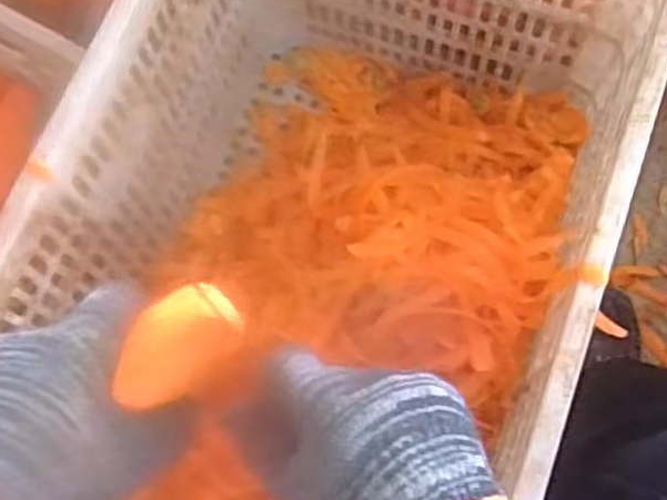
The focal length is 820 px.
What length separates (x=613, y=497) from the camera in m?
0.568

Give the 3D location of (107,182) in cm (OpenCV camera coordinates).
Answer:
(-19.0, -5.7, 70.3)

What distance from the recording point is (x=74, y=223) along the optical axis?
67.3 cm

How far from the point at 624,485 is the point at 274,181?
495 millimetres

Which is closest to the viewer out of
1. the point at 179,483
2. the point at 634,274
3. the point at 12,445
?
the point at 12,445

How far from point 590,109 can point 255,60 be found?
38.3 centimetres

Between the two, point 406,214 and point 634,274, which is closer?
point 406,214

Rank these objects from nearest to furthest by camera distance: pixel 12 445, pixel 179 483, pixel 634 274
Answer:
1. pixel 12 445
2. pixel 179 483
3. pixel 634 274

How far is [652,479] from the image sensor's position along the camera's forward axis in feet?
1.766

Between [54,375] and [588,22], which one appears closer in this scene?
[54,375]

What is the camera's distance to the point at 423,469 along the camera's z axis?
351mm

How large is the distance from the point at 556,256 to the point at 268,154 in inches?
14.58

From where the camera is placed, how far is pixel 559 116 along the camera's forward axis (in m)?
0.904

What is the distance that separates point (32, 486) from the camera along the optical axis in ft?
1.028

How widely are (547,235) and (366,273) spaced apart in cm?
16.4

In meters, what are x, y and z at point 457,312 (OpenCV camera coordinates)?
(0.105, 0.052, 0.688)

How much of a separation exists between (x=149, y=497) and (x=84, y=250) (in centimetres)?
22.5

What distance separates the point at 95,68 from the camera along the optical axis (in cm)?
63.9

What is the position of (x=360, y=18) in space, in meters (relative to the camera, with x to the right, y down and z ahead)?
(0.030, -0.259, 0.924)

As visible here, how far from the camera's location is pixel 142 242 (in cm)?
81.4

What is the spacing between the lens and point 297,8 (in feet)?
3.093

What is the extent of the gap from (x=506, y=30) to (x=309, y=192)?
0.261 metres
